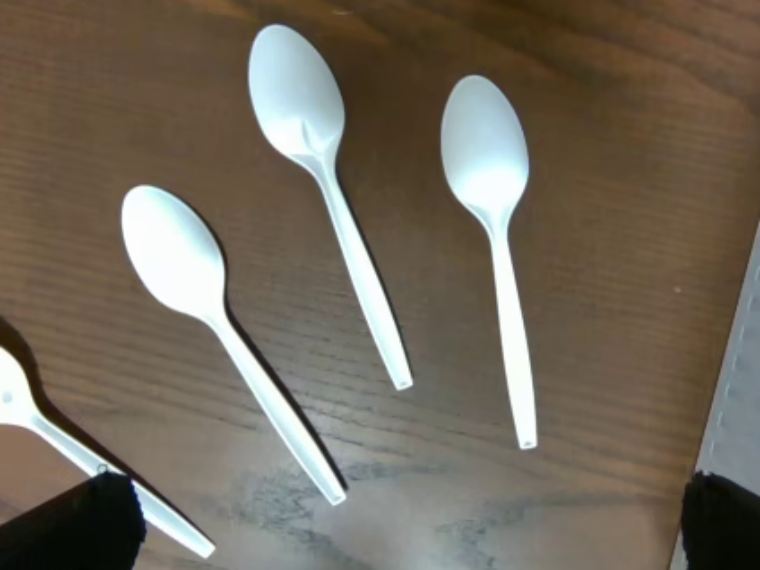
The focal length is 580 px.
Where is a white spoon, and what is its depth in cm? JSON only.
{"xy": [481, 131], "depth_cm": 25.2}
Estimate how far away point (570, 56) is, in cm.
25.4
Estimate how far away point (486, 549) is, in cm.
27.9
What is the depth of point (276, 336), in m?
0.27
